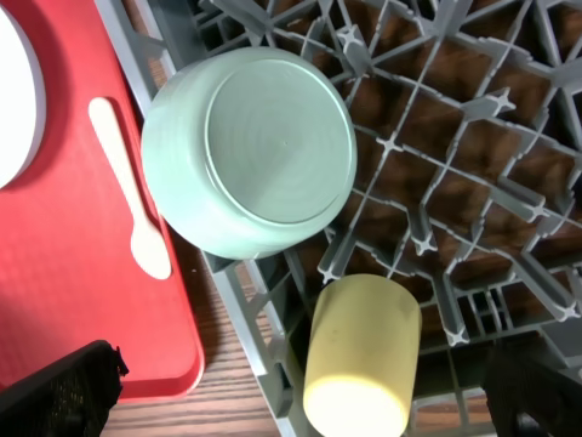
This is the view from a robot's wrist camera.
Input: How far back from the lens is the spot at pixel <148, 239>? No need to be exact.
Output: About 13 in.
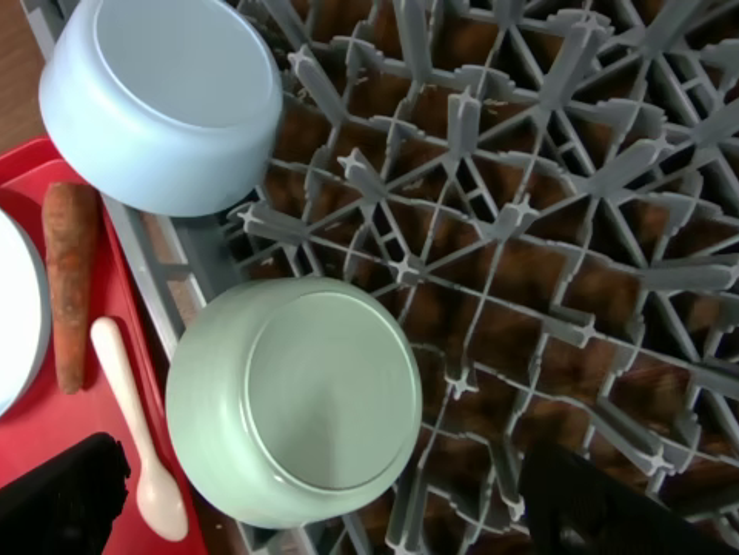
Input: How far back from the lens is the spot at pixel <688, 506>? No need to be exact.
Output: About 11 in.
